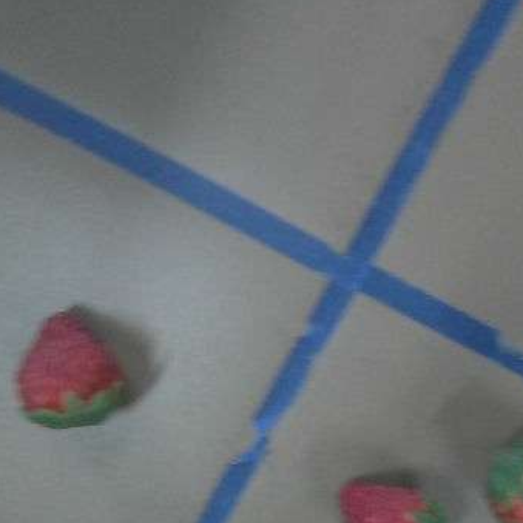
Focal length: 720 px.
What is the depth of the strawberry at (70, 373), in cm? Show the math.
Actual size ≈ 3.1 cm
Endpoints: (28, 416), (101, 343)
Apparent size = √((101 − 28)² + (416 − 343)²) = 103 px
Distance from the camera = focal length × actual size / apparent size = 720 × 3.1 / 103 = 21.7 cm
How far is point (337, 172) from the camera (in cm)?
22.3
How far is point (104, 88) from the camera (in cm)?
21.7
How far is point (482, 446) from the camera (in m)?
0.247
